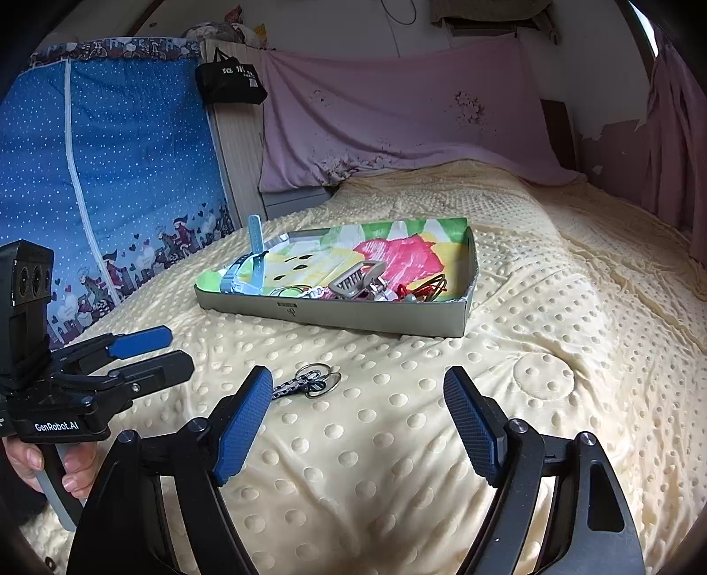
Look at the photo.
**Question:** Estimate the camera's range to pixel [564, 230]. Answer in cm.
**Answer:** Looks like 51.9 centimeters.

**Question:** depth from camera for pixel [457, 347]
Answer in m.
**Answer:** It's 0.194 meters away.

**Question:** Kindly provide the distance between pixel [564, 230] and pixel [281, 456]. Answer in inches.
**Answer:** Around 29.0 inches, point to point.

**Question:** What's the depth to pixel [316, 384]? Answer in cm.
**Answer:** About 18.5 centimeters from the camera.

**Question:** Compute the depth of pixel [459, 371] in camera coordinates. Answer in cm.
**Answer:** 10.2 centimeters from the camera.

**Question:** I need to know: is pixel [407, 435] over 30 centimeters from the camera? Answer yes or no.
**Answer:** No

